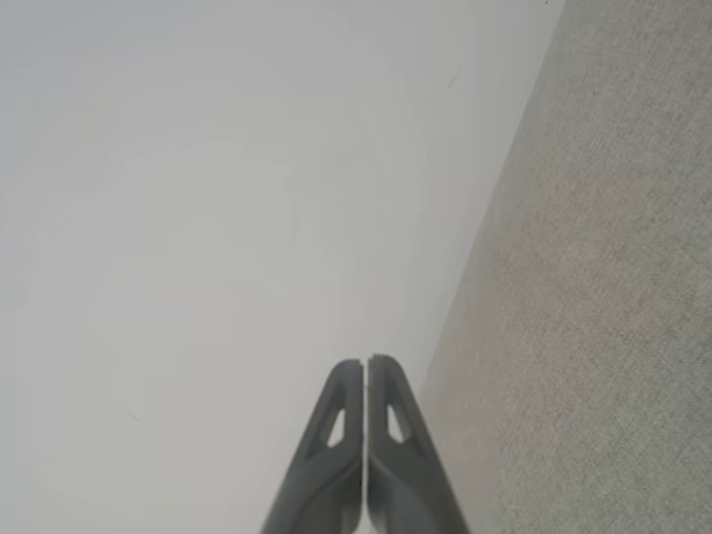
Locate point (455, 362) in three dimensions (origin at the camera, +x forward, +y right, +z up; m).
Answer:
(0.395, 0.073, -0.070)

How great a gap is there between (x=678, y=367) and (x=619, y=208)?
0.075 meters

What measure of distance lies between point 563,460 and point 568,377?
3.6cm

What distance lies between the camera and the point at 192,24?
0.470 m

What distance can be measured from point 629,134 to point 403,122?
31.8 cm

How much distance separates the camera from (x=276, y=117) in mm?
514

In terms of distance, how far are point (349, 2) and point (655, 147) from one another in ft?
1.148

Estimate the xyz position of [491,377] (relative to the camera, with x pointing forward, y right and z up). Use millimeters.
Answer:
(322, 81, -66)

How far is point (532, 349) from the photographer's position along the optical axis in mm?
279

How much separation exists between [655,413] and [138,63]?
18.58 inches

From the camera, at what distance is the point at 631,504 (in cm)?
19.1

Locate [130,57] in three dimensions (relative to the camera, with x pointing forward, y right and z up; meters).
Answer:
(0.473, -0.196, 0.182)

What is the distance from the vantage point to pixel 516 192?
0.341 metres

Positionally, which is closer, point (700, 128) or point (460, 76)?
point (700, 128)

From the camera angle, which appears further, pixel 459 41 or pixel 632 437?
pixel 459 41

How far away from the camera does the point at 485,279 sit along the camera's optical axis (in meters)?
0.367

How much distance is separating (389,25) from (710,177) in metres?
0.375

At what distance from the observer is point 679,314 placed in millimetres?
183

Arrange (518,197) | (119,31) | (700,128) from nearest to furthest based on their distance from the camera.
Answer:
(700,128) → (518,197) → (119,31)

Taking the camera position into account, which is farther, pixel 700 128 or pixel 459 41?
pixel 459 41

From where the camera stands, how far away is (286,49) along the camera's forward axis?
1.613 ft

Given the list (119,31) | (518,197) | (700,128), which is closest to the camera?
(700,128)

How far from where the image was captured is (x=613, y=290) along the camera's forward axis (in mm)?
220
